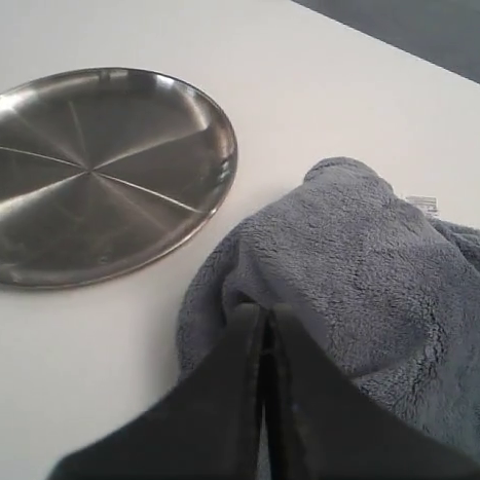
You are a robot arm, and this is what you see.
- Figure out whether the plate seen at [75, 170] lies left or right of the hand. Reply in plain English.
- With respect to the fingers, the plate seen at [75, 170] is located on the left.
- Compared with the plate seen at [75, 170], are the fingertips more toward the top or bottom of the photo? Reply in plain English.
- The fingertips are nearer the bottom of the photo than the plate seen at [75, 170].
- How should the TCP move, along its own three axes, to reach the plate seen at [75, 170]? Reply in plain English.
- In the end effector's own frame, reaching the plate seen at [75, 170] takes a move of 6.4 in left, 1.5 in down and 13.6 in forward.
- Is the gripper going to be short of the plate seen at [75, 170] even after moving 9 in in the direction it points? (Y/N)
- Y.
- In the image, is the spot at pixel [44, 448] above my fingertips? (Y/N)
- N.
